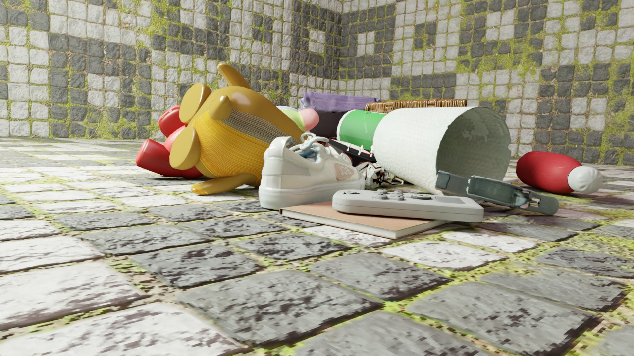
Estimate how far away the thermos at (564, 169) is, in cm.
82.2
